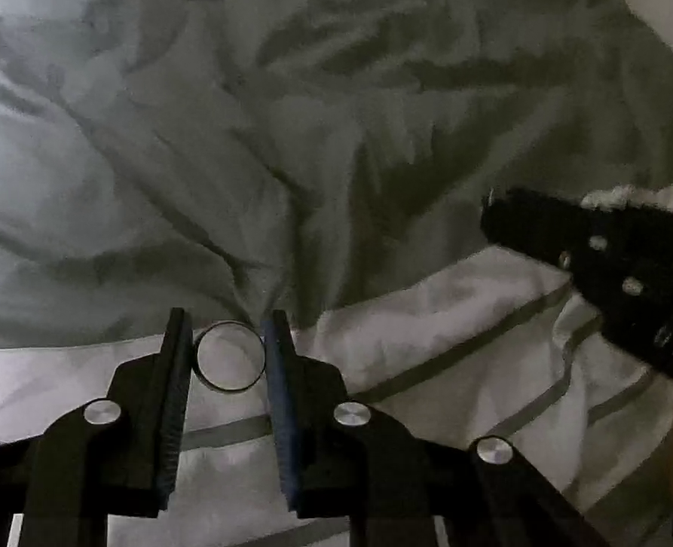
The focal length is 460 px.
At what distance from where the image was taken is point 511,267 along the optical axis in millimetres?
279

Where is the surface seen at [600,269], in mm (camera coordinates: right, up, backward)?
(89, -1, -137)

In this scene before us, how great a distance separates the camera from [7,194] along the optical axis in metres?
0.18

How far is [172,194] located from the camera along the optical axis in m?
0.23

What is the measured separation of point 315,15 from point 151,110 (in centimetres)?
18.6

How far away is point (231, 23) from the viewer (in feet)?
1.09

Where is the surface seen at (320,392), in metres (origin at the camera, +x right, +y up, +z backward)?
(-0.003, -0.025, -0.096)

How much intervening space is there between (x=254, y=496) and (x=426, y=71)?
1.074ft

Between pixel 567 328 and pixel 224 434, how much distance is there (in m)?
0.21

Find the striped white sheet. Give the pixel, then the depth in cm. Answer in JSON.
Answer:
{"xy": [425, 358], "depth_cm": 23.8}

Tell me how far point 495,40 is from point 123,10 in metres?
0.35

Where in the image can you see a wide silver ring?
(203, 374)

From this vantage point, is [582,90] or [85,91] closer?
[85,91]

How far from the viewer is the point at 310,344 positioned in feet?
0.71

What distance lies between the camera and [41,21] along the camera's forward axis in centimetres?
25.7

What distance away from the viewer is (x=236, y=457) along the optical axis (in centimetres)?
18.1

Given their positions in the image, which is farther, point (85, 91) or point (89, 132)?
point (85, 91)

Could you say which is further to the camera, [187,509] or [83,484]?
[187,509]

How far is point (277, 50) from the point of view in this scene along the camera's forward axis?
0.33 m
